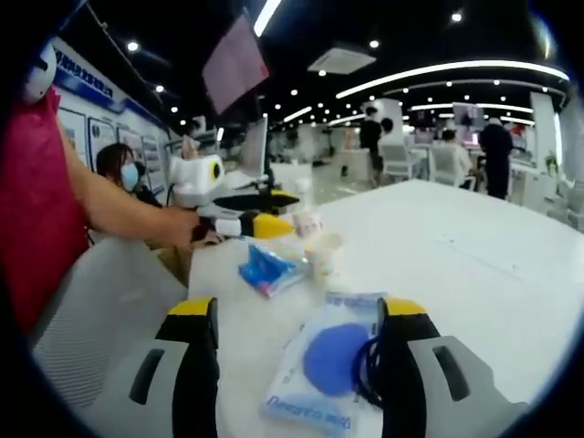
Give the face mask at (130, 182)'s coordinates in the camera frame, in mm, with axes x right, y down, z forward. [-693, -136, 587]
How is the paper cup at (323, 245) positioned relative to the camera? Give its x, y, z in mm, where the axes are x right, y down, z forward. [47, 52, 322]
